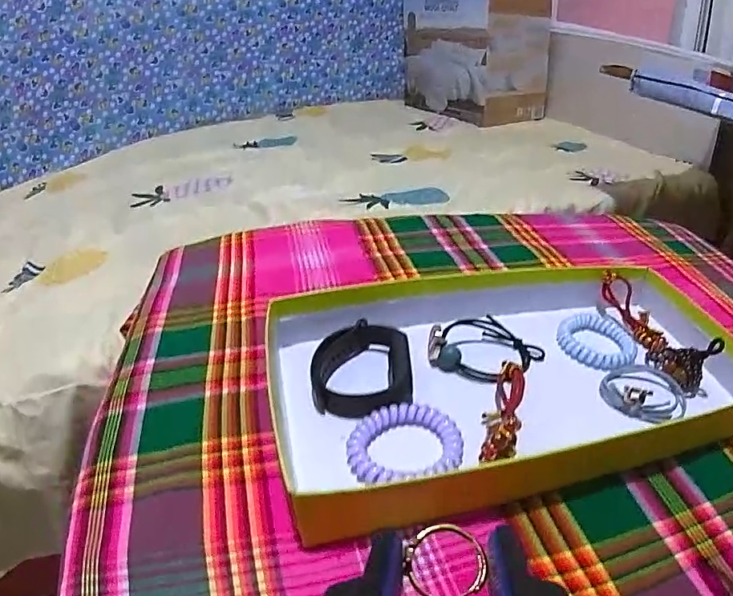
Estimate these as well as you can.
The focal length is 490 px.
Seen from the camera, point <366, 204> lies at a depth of 752mm.
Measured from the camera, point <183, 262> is 420mm away.
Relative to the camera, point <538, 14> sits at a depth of 1326mm.
